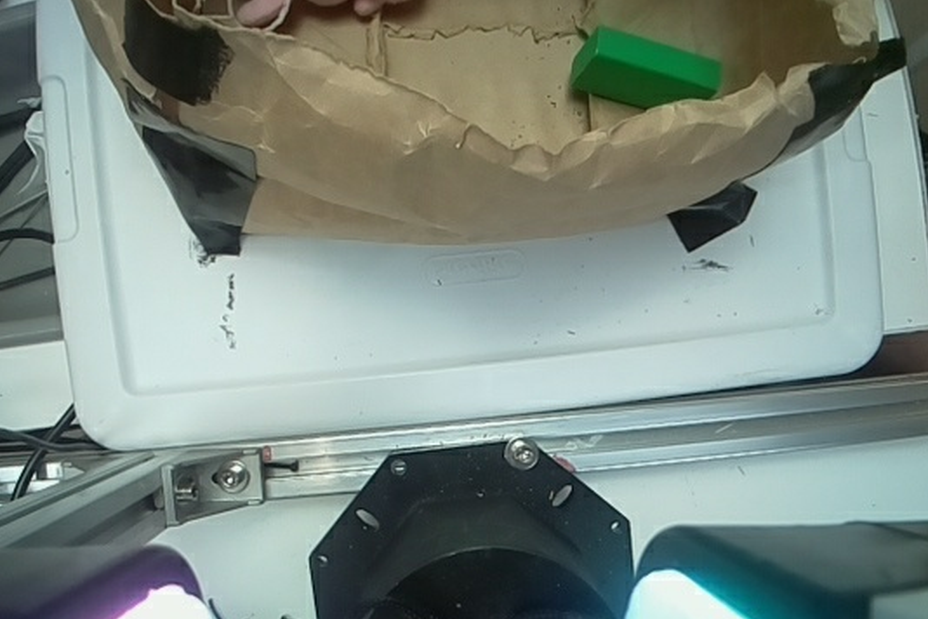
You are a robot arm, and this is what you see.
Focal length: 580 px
Q: The green block — how long is it? Round it. Reply in plain English.
A: Roughly 0.07m.
Q: How far is the green block from where the picture was taken? Round it. Reply in plain English.
A: The depth is 0.25m.
Q: Any idea how wide the green block is? Round it. Reply in plain English.
A: 0.03m or so.
Q: Looking at this photo, what's the depth of the white tray? Round it. Reply in plain English.
A: The white tray sits about 0.30m away.
